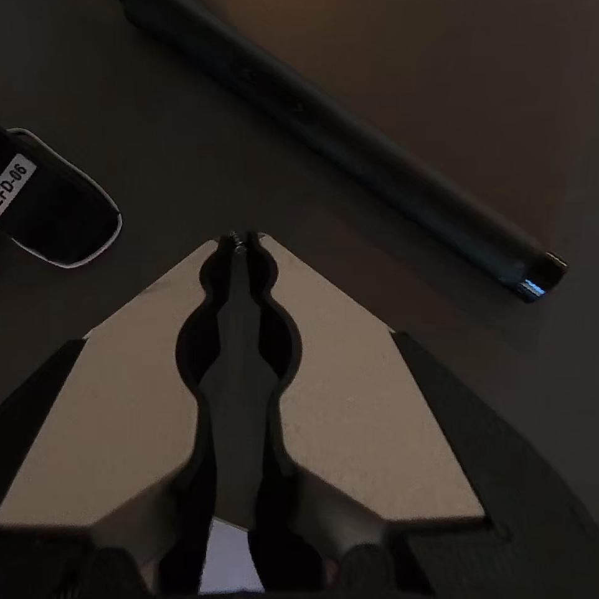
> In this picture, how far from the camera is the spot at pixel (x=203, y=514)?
Looks like 13.9 cm.
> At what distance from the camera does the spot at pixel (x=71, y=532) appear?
6.2 cm from the camera.
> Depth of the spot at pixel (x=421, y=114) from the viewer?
Its depth is about 16.4 cm.
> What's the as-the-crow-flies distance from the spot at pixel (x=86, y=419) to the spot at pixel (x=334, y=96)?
Estimated: 12.9 cm.
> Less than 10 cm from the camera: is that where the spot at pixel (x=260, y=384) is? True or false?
False.
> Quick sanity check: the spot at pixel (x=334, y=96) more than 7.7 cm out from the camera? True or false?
True.
